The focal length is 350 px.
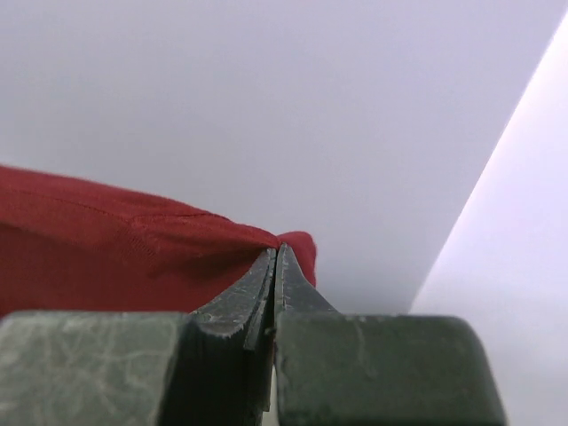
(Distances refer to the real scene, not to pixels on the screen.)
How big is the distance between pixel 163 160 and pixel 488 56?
1.515 ft

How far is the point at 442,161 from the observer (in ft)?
1.653

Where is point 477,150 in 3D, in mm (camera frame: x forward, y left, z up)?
(488, -263, 86)

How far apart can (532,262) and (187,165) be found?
0.471 meters

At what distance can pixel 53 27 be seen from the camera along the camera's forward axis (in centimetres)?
42.6

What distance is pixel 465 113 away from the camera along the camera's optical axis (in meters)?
0.457

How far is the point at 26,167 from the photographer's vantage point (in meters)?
0.559

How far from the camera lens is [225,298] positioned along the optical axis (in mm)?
90

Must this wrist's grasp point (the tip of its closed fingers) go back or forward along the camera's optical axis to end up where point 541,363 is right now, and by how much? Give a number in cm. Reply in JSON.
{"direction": "forward", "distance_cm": 20.1}

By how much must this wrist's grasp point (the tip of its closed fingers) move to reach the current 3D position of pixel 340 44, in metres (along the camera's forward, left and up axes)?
(0.270, -0.065, 0.219)

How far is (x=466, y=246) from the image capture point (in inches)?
20.77

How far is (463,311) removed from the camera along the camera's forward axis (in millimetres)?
514

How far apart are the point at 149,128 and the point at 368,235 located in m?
0.394

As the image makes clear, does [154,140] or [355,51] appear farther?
[154,140]

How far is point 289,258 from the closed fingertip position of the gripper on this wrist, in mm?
23

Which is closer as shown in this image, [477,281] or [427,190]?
[477,281]

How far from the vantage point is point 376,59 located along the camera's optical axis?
0.426m

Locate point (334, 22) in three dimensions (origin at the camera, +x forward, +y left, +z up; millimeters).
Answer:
(406, -50, 221)

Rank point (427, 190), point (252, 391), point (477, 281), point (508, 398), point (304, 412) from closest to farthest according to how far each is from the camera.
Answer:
point (304, 412) < point (252, 391) < point (508, 398) < point (477, 281) < point (427, 190)

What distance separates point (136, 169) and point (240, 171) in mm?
167

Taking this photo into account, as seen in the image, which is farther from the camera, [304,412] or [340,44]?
[340,44]

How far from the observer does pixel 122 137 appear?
0.513 m

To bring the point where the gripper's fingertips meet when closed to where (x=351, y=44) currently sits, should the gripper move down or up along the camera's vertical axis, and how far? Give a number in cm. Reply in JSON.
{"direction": "up", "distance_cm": 21.9}

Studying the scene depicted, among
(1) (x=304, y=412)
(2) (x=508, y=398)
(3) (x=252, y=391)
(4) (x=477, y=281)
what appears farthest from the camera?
(4) (x=477, y=281)

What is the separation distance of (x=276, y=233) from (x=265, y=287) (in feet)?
1.729

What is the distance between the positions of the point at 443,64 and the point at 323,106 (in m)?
0.154

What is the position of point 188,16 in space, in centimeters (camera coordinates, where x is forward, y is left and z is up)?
(41.2, 12.2, 23.2)
